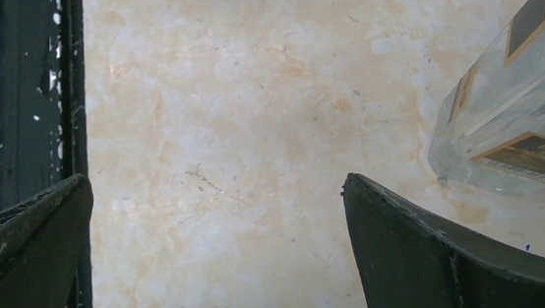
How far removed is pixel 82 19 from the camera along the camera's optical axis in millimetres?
363

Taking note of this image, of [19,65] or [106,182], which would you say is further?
[19,65]

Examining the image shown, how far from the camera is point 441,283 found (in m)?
0.09

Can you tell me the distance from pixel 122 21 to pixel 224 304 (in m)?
0.25

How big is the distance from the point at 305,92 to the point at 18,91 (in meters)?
0.25

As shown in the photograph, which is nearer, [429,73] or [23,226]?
[23,226]

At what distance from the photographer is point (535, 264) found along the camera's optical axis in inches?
3.25

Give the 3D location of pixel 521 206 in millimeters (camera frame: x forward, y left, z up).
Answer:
(300, -164, -34)

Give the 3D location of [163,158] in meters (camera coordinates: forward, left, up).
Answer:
(0.331, 0.086, -0.004)

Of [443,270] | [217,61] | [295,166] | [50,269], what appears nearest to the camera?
[443,270]

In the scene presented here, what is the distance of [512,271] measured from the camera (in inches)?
2.95

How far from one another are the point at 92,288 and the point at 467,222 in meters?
0.27

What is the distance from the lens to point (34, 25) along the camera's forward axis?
36.4 cm

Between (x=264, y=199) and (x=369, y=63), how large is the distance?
13.0 cm

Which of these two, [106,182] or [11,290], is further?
[106,182]

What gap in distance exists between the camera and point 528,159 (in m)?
0.21

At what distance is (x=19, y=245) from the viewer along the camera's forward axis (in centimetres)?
9.2

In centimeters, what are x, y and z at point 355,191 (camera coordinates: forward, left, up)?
(14.1, -2.6, -1.2)

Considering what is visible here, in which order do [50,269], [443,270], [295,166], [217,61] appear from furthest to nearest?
[217,61], [295,166], [50,269], [443,270]

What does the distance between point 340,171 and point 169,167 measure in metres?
0.13

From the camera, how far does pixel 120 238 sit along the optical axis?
1.058ft

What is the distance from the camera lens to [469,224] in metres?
0.30

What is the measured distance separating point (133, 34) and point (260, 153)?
0.506ft
